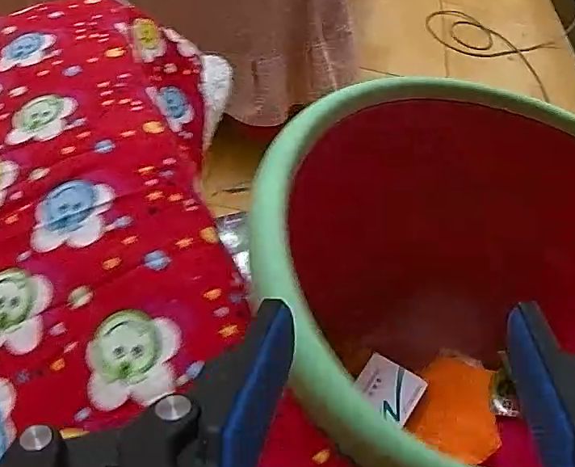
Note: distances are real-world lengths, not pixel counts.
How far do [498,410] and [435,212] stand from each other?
0.551 ft

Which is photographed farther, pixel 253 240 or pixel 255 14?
pixel 255 14

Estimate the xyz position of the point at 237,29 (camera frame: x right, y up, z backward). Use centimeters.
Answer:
(-8.9, 31.4, -73.3)

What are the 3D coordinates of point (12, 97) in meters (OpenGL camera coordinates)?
(-0.166, 0.072, -0.252)

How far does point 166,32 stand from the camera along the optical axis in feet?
1.264

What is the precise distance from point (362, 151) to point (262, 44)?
551 millimetres

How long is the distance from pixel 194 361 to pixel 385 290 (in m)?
0.214

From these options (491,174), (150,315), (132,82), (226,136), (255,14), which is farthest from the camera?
(226,136)

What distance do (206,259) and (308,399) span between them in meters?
0.072

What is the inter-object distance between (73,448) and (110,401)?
0.092 metres

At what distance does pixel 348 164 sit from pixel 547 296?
0.187 meters

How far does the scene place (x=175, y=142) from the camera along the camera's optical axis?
0.254m

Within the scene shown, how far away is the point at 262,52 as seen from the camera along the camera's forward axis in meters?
0.760

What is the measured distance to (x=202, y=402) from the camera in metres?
0.088

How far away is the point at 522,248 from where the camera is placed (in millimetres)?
324

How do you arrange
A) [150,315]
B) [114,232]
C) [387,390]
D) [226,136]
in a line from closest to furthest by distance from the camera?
1. [150,315]
2. [114,232]
3. [387,390]
4. [226,136]

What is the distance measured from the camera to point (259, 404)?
0.094 meters

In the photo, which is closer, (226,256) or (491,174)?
(226,256)

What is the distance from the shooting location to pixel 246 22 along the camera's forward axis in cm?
72.4

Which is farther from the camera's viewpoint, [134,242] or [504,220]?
[504,220]

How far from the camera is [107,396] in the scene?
0.168 meters

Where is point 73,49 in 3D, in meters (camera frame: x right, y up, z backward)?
(-0.141, 0.109, -0.279)

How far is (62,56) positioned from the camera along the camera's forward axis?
0.902ft
